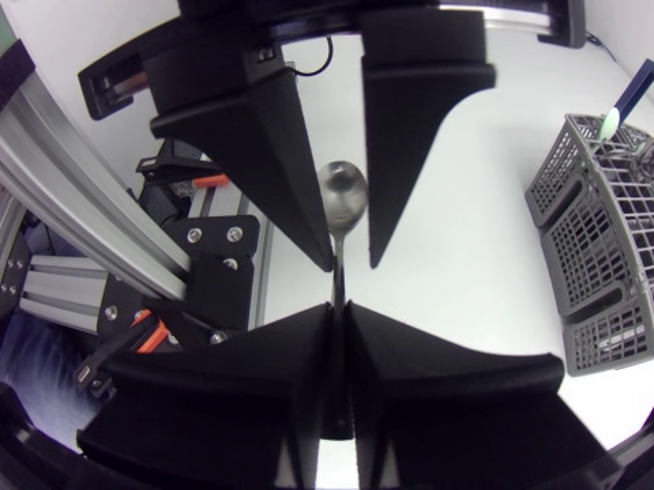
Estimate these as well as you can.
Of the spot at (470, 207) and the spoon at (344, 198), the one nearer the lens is the spoon at (344, 198).
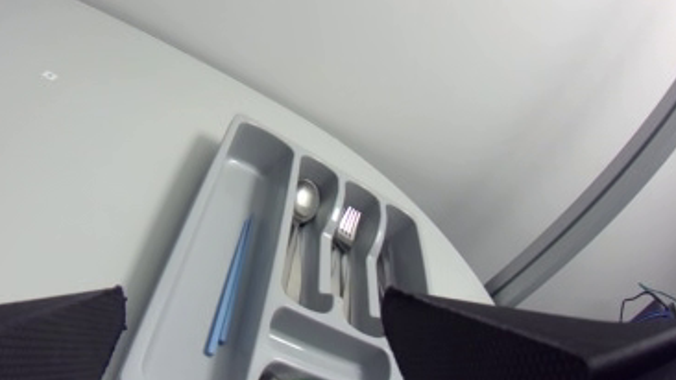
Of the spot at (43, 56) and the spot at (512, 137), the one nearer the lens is the spot at (43, 56).
